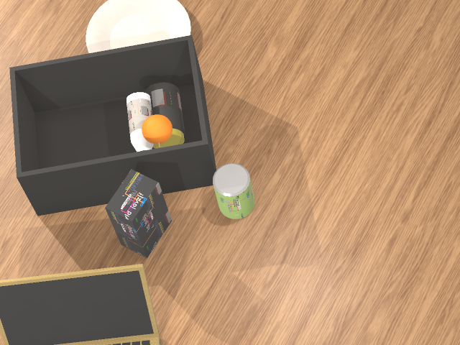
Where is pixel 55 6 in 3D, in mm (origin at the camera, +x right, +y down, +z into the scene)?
(-393, -376, 2954)

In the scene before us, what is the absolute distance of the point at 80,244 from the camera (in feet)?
8.734

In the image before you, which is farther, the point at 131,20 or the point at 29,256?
the point at 131,20

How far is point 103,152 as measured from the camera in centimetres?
275.5

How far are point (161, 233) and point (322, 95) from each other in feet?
1.496

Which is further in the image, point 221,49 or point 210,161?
point 221,49

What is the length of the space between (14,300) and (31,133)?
0.428 metres

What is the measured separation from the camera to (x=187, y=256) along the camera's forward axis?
2.621m

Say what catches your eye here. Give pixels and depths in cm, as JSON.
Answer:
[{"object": "bottle", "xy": [137, 118], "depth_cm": 266.1}]

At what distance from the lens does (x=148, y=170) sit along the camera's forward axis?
2.602 m

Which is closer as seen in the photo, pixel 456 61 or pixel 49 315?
pixel 49 315

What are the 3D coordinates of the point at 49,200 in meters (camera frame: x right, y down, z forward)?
(-0.367, 0.058, 2.654)

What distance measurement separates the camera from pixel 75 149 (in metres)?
2.767

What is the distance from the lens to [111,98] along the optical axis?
281.3 cm

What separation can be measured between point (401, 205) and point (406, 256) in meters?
0.114

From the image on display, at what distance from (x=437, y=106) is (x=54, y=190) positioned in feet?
2.648

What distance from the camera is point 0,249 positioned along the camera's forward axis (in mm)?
2678

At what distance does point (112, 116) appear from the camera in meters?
2.794
